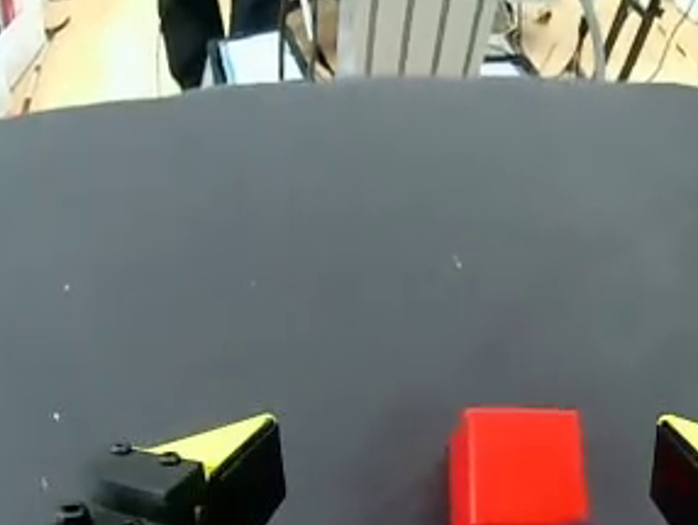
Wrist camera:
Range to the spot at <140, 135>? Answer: About 224 mm from the camera.
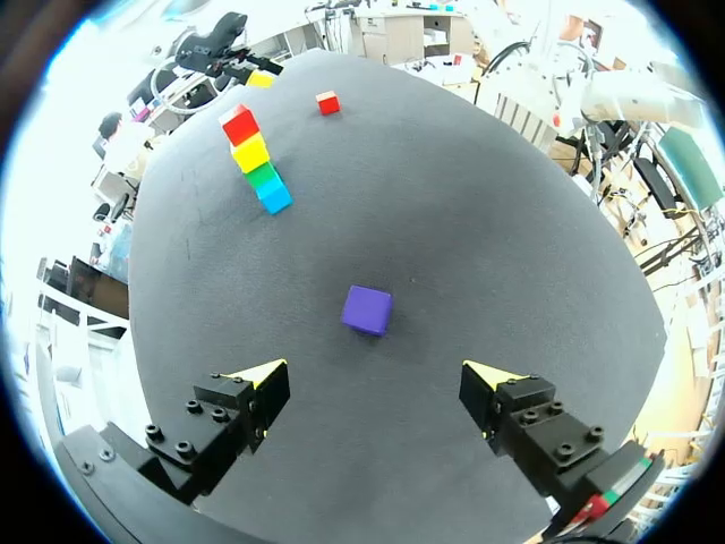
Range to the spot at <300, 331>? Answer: About 202 mm from the camera.
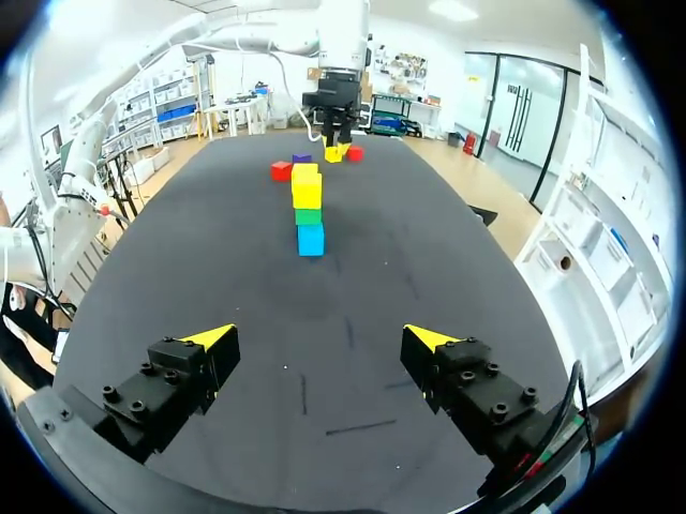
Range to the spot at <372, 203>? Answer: About 374 mm from the camera.
